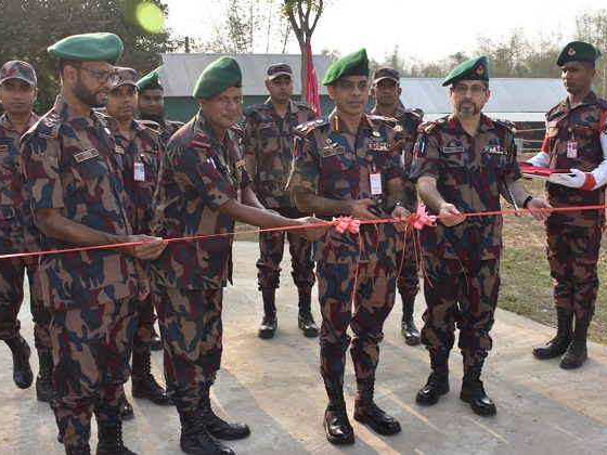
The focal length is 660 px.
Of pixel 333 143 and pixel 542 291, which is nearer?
pixel 333 143

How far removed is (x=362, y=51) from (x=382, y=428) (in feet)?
7.20

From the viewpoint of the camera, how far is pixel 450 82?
414cm

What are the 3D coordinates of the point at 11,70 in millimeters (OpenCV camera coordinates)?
(-1936, -1039, 4434)

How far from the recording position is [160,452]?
147 inches

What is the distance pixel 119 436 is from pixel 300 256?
8.51 ft

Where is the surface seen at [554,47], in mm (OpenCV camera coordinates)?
(25295, -18195, 65675)

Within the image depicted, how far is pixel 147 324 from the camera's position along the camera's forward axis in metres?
4.56

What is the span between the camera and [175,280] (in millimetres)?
3606

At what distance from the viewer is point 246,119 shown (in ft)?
19.4

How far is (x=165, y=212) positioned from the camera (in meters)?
3.67

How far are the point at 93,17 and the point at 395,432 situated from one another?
27.6 meters

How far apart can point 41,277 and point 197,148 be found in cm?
98

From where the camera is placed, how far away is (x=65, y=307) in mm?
3164

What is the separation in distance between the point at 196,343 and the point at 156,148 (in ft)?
5.58

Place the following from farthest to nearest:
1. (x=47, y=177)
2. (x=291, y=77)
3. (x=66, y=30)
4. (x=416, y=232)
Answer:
(x=66, y=30)
(x=291, y=77)
(x=416, y=232)
(x=47, y=177)

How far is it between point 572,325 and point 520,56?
67813 mm

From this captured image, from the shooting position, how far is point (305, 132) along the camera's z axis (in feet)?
12.6

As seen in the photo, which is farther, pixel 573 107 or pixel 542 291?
pixel 542 291

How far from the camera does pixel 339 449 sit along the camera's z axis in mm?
3714

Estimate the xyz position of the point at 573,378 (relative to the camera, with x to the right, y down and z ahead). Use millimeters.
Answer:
(1922, 1074, 4626)

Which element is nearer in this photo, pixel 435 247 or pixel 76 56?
pixel 76 56

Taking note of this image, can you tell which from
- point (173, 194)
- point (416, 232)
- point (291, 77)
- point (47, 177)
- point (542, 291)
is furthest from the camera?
point (542, 291)
